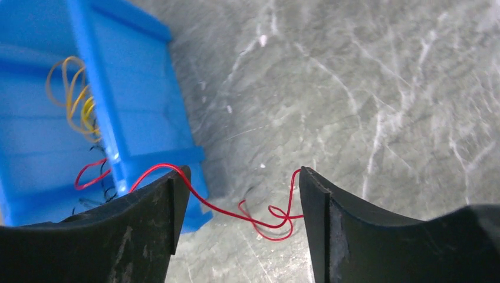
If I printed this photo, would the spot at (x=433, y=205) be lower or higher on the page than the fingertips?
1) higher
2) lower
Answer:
2)
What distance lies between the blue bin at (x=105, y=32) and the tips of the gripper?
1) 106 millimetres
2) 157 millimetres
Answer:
2)
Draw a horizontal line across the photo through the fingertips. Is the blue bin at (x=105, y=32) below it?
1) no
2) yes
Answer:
1)
